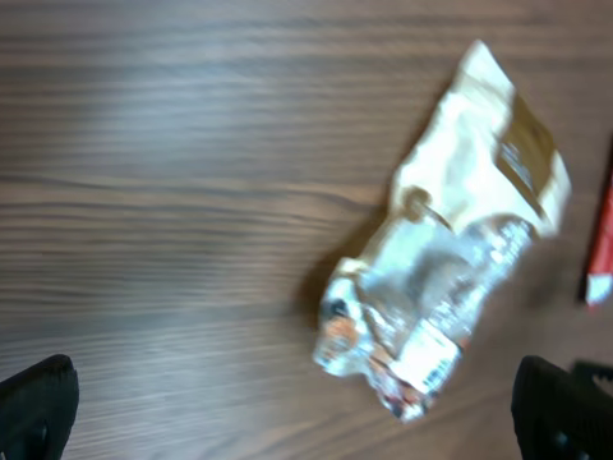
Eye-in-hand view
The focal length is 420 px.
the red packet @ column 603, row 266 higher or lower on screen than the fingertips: Higher.
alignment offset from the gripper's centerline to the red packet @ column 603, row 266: Right by 11.1in / down by 4.6in.
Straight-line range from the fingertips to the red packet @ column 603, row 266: 15.4in.
